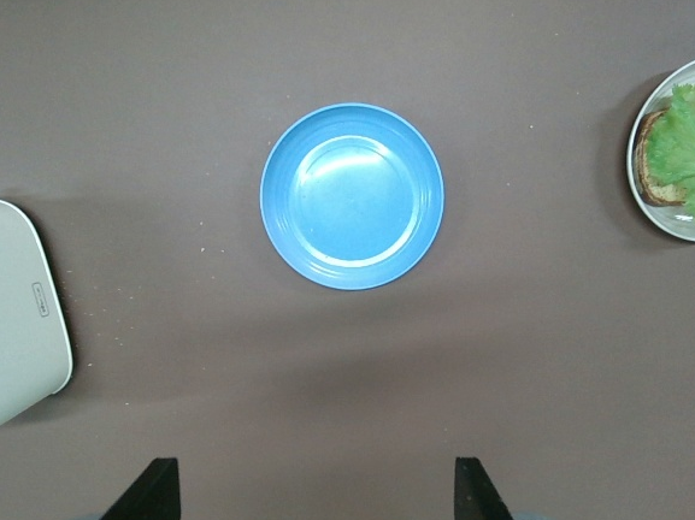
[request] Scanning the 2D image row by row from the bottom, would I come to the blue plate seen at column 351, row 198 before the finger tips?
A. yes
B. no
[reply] B. no
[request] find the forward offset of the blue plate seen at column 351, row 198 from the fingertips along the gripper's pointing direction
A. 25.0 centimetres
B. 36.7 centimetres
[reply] B. 36.7 centimetres
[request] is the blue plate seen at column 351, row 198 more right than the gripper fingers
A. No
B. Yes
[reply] B. Yes
